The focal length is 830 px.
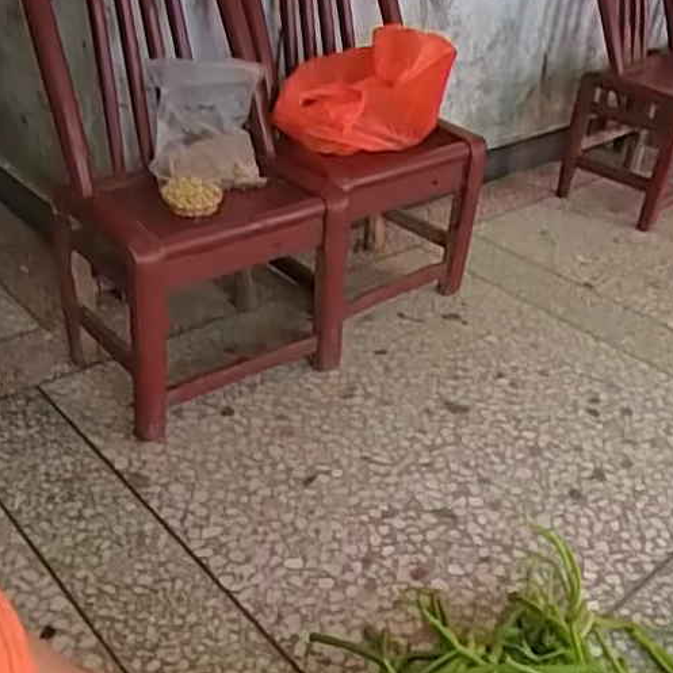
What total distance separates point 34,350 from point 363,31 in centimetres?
80.1

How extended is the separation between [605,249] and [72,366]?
48.55 inches

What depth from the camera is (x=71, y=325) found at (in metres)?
1.40

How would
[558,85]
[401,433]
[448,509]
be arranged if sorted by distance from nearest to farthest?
[448,509], [401,433], [558,85]

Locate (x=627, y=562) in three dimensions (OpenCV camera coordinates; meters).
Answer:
(0.390, 0.303, 1.112)

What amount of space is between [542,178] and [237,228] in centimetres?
138.1

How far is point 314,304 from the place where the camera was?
1382 millimetres

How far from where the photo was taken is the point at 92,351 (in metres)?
1.39

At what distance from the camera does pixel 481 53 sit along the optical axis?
207.8 centimetres

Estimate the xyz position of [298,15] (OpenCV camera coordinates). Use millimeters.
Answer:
(-61, -515, 1342)

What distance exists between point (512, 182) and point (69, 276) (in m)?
1.38

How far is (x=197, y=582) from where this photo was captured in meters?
1.04

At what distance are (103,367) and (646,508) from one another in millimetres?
877

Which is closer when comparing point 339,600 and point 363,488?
point 339,600

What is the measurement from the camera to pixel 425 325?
5.232 feet

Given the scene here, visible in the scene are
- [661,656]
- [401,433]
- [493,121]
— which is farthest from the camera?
[493,121]

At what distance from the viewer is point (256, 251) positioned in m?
1.22

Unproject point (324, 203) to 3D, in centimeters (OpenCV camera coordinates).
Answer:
(-1.8, -20.2, 126.8)

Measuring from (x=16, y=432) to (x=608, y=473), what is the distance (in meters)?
0.90

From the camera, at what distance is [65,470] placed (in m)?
1.20

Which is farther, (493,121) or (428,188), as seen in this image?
(493,121)

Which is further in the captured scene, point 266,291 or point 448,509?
point 266,291

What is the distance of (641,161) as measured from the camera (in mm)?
2606
